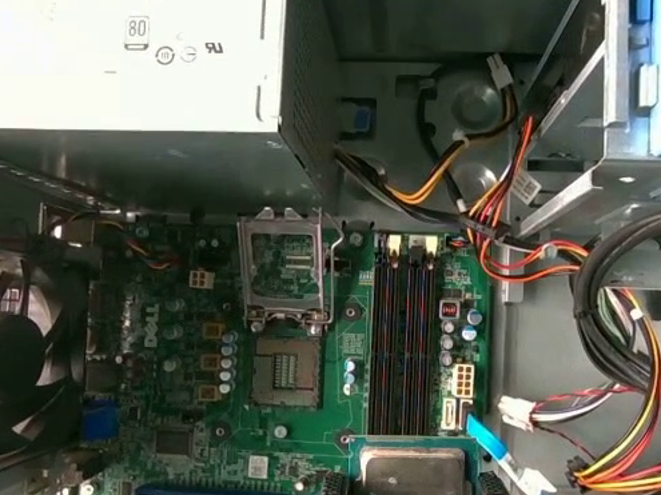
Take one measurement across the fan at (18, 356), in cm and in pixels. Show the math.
True span ≈ 9.7 cm
Edges: (18, 243), (18, 459)
Span in the image = 459 - 243 = 216 px
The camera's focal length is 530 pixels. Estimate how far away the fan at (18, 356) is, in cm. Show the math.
Depth = focal length · true span / span in the image = 530 · 9.7 / 216 = 23.8 cm
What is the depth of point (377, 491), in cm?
15.0
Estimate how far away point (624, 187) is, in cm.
19.7
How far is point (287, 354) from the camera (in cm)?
31.3
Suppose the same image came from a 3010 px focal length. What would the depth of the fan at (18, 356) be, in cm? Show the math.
Depth = focal length · true span / span in the image = 3010 · 9.7 / 216 = 135.2 cm
